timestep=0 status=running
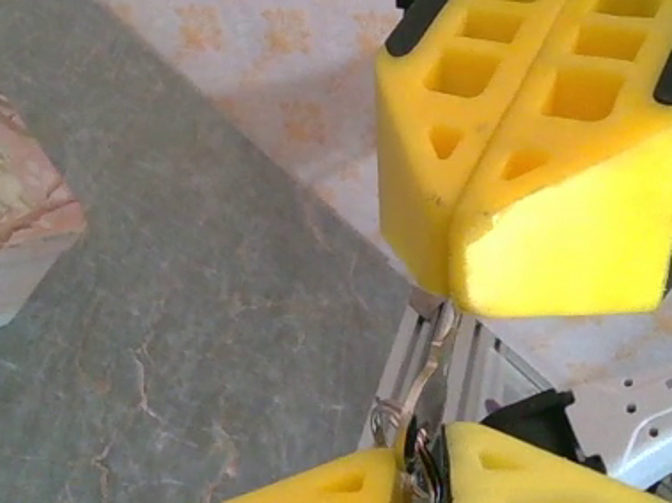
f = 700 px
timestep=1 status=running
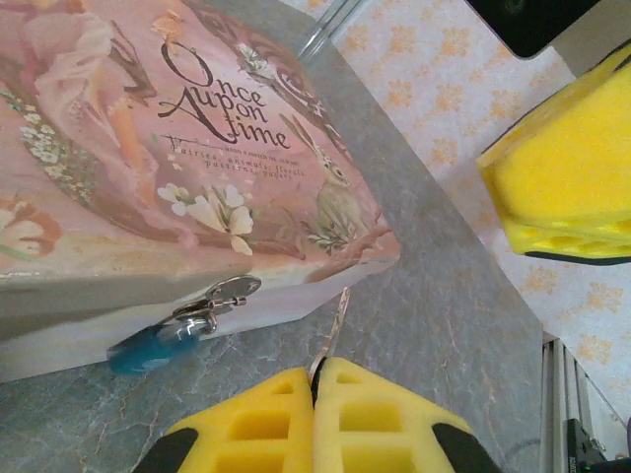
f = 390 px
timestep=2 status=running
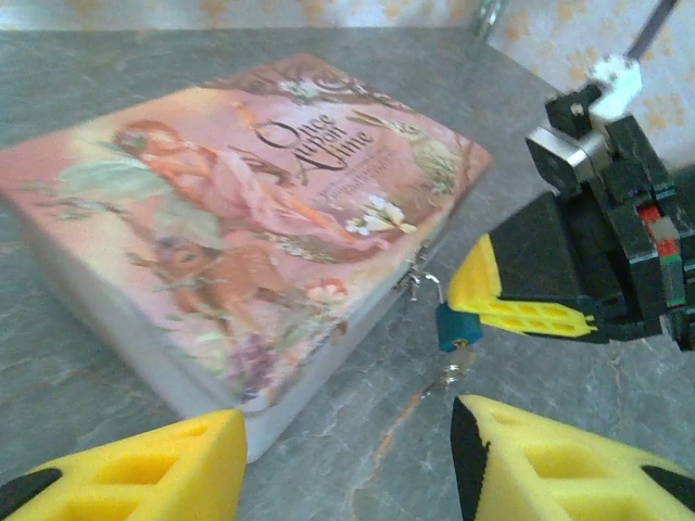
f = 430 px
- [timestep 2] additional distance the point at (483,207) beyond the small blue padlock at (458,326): 18.4 centimeters.
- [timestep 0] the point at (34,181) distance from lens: 36.9 centimeters.
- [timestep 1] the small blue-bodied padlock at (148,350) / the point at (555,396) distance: 57.0 centimeters.
